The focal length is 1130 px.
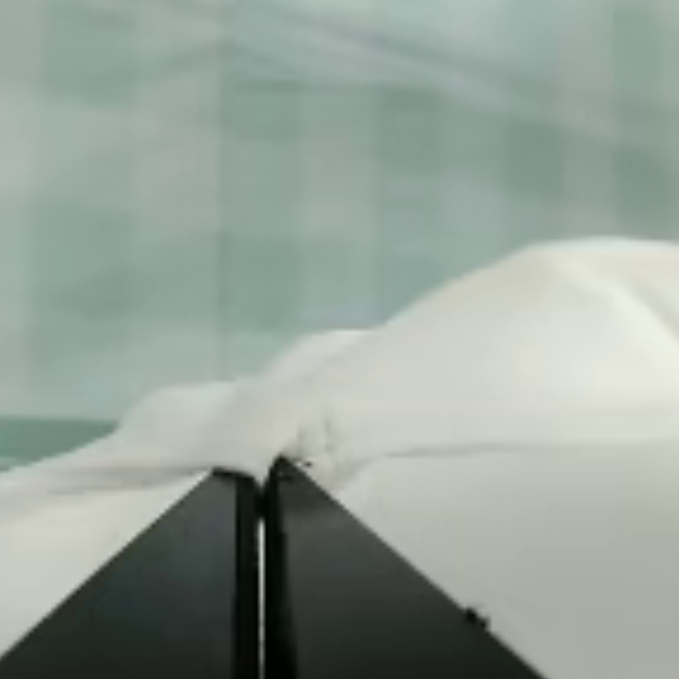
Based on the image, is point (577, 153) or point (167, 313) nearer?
point (167, 313)

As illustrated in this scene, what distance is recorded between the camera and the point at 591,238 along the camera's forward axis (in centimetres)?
57.3

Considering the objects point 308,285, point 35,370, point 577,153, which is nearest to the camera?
point 35,370

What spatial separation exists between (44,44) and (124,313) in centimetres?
10.6

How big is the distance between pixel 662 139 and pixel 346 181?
215 mm

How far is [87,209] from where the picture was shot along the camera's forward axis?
41.8cm

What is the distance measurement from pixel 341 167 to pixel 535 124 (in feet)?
0.404

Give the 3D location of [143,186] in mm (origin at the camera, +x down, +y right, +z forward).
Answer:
(-59, -75, 433)

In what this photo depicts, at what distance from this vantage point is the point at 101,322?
1.360 feet

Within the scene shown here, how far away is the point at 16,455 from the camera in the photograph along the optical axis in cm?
38.9

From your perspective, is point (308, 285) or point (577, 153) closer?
point (308, 285)

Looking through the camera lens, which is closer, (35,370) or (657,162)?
(35,370)

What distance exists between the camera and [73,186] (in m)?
0.416

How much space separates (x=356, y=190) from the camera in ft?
1.615

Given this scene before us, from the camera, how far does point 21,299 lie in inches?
15.67

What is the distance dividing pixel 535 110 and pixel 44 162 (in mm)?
259

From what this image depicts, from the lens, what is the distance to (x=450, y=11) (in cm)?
54.0

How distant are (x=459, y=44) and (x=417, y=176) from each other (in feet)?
0.247

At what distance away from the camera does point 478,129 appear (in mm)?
540

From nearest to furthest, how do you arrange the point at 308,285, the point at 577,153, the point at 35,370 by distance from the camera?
the point at 35,370, the point at 308,285, the point at 577,153

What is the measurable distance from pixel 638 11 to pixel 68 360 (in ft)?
1.262

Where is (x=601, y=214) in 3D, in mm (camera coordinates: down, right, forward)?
(-63, 132, 580)

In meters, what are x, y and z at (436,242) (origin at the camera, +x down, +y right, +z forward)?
(-0.044, 0.043, 0.514)
